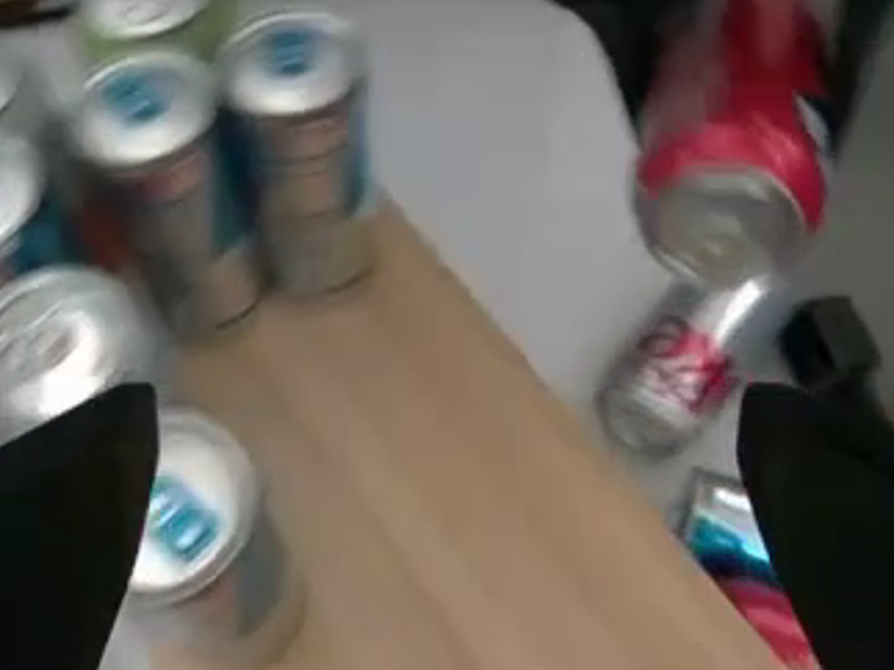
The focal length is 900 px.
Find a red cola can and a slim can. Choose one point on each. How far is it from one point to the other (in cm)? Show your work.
Red cola can: pixel (732, 128), depth ≈ 29.9 cm
Slim can: pixel (148, 112), depth ≈ 30.5 cm
Difference in the image plane ≈ 19.7 cm
Depth difference = 30.5 − 29.9 = 0.6 cm
Straight-line distance = √(difference in the image plane² + depth difference²) = √(19.7² + 0.6²) = 19.7 cm
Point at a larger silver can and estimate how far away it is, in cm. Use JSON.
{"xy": [62, 339], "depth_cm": 27.3}
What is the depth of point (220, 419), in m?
0.39
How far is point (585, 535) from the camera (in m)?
0.35
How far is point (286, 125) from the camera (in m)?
0.31
